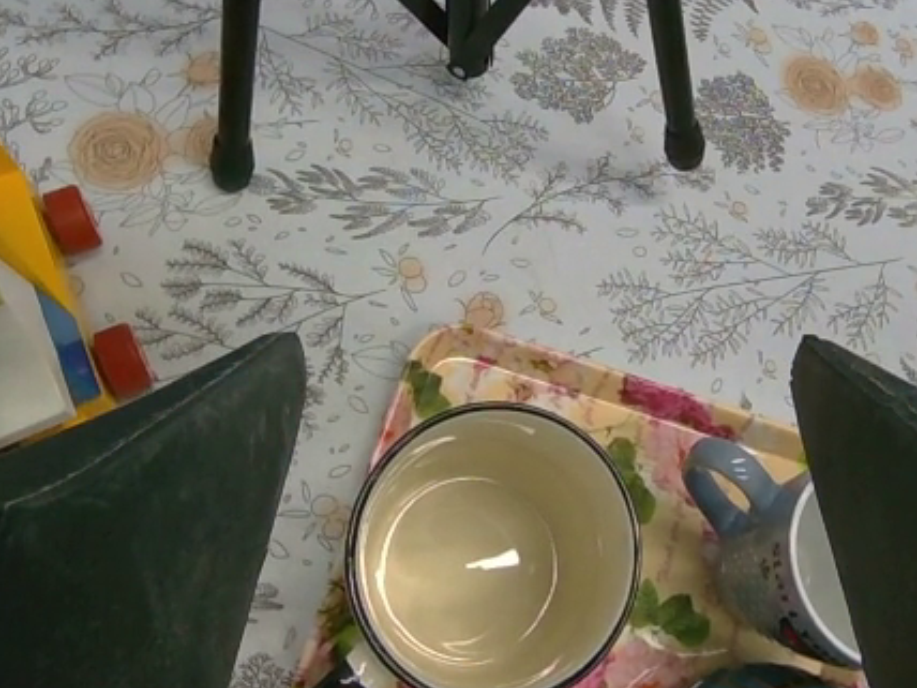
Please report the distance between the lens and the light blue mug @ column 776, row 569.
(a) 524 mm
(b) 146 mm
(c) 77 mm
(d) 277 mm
(d) 277 mm
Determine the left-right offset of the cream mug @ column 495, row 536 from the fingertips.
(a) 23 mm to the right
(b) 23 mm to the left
(b) 23 mm to the left
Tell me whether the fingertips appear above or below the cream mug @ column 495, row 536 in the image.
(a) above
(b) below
(a) above
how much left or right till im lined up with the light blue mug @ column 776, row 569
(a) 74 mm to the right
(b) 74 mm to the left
(a) 74 mm to the right
